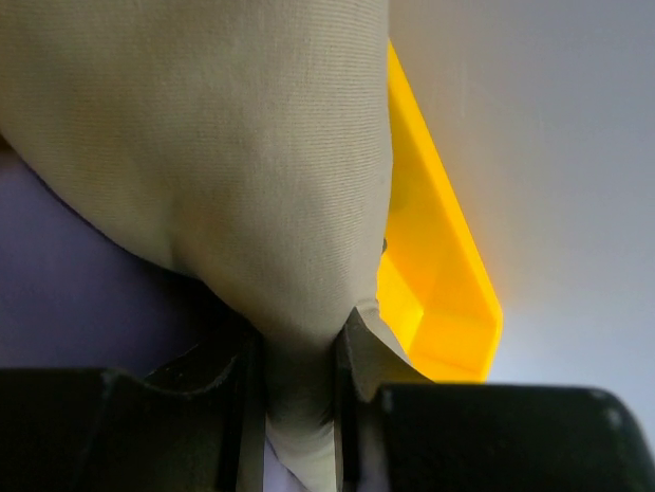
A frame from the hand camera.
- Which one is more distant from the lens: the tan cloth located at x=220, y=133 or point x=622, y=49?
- Point x=622, y=49
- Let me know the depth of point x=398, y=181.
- 8.3 in
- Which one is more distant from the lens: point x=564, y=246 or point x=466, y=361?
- Point x=466, y=361
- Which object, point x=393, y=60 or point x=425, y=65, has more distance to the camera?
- Point x=425, y=65
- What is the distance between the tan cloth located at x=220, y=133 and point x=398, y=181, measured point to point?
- 5.6 in
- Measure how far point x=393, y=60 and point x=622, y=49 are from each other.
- 3.2 in
